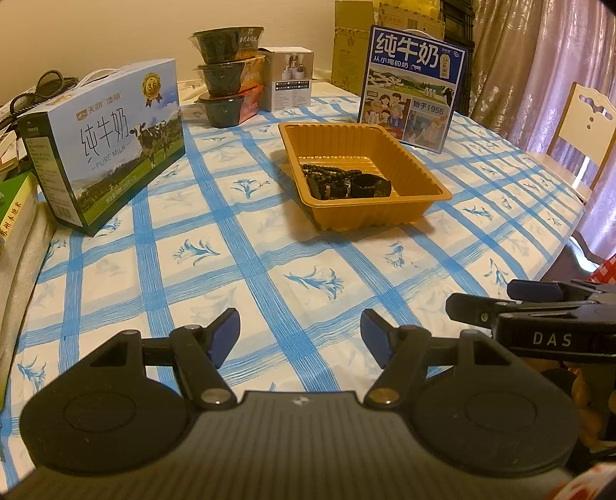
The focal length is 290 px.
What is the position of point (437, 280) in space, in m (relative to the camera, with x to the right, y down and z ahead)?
(0.168, 0.045, 0.321)

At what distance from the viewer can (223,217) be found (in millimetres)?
387

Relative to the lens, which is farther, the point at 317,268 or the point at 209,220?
the point at 209,220

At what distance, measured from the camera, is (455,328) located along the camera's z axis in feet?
0.901

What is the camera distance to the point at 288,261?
1.090 ft

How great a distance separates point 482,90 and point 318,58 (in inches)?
47.55

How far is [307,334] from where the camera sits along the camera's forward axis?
10.42 inches

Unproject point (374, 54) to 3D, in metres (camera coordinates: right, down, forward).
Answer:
(0.168, -0.428, 0.527)

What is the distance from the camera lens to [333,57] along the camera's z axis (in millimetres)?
1024

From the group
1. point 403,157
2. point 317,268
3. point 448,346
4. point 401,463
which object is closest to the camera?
point 401,463

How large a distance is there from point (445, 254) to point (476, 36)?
2.038 metres

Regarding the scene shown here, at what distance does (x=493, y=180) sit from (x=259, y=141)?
55.5 cm

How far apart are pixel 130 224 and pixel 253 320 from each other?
0.246 meters

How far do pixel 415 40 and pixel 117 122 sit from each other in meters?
0.605

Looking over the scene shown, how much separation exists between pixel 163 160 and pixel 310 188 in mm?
281

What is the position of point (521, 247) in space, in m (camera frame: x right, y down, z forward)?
(0.380, 0.005, 0.382)

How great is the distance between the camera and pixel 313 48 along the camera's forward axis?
3.930 ft

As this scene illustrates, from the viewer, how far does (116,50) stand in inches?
31.13

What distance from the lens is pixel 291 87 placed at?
72.1 centimetres

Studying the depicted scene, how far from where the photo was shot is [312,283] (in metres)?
0.311

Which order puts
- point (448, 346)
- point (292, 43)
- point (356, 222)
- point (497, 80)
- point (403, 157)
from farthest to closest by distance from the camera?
point (497, 80)
point (292, 43)
point (403, 157)
point (356, 222)
point (448, 346)

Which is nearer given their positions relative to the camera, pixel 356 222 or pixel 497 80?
pixel 356 222

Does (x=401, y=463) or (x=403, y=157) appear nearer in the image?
(x=401, y=463)
